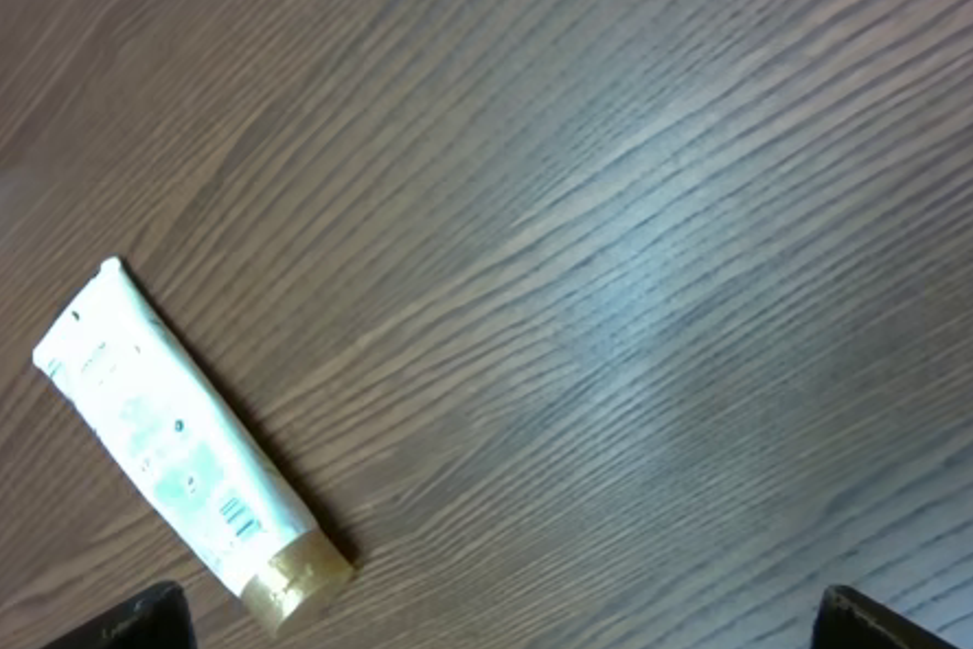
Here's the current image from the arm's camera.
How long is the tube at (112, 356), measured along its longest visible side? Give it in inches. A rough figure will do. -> 8 in
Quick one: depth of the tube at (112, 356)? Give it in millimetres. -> 365 mm
